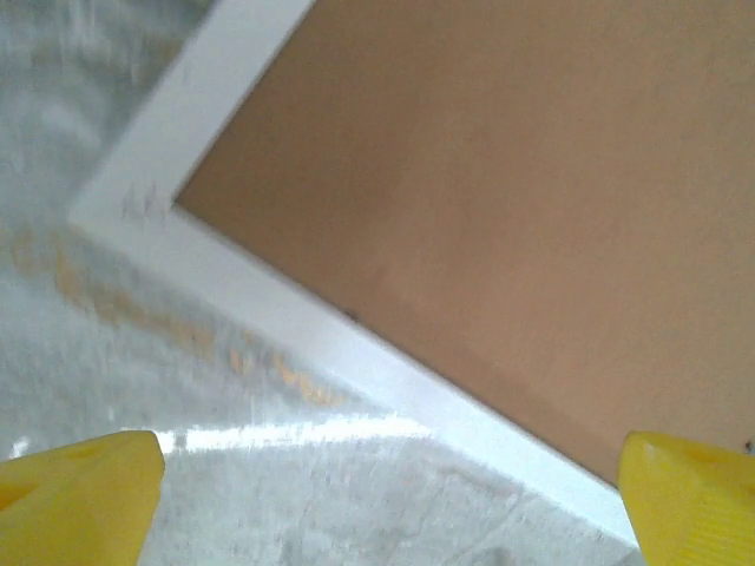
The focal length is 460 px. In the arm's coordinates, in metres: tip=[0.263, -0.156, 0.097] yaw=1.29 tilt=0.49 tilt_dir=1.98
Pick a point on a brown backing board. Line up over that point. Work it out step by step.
Brown backing board: at (510, 182)
Where the gripper would land: (303, 351)
Offset right in the image ≈ 0.086 m
Offset up in the image ≈ 0.063 m
Image right, in the arm's axes = (cos(yaw), sin(yaw)) = (cos(1.29), sin(1.29)) = (0.277, 0.961)
Image up, in the arm's axes = (-sin(yaw), cos(yaw)) = (-0.961, 0.277)
Move = offset right * image right + offset up * image up = 0.086 * (0.277, 0.961) + 0.063 * (-0.961, 0.277) = (-0.037, 0.100) m
Target = tip + move = (0.263, -0.156) + (-0.037, 0.100) = (0.226, -0.056) m
Length of the move = sqrt((-0.037)^2 + 0.100^2) = 0.107 m
Lined up before the move (within 0.02 m)? 0.107 >= 0.02, so no
